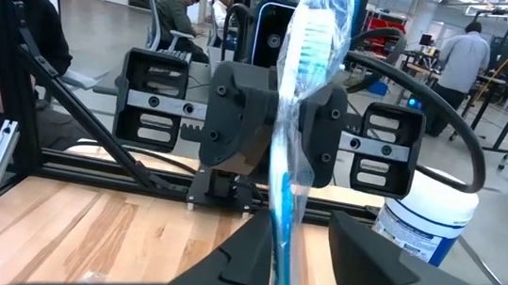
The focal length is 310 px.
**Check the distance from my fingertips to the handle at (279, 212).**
1.1 cm.

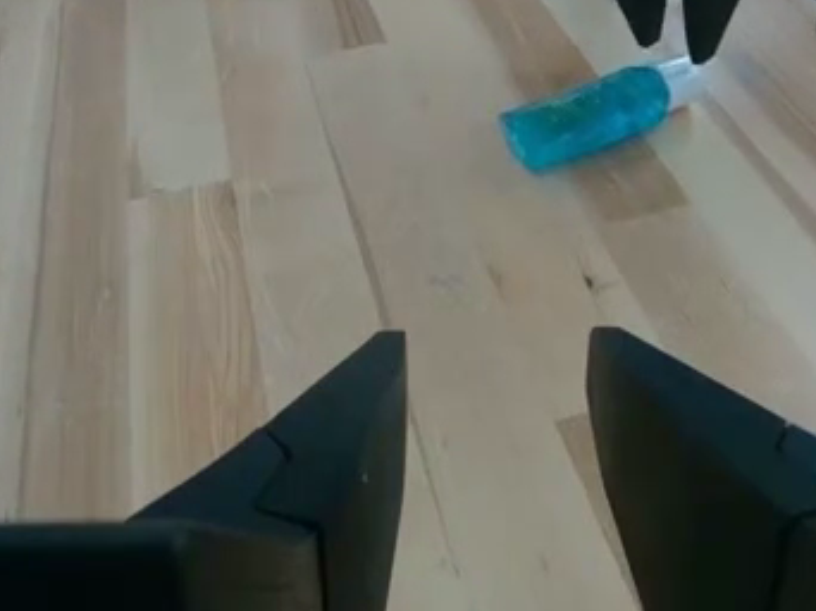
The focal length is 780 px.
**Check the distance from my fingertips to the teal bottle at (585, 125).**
22.5 cm.

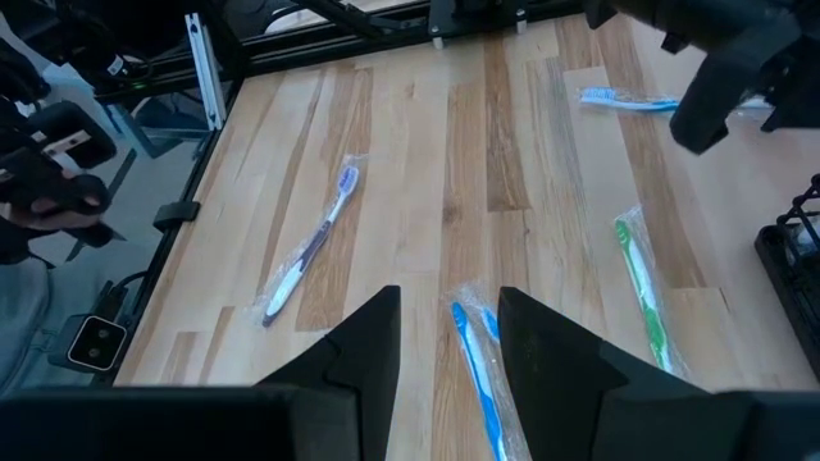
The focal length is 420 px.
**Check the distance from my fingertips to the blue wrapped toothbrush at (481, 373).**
22.8 cm.

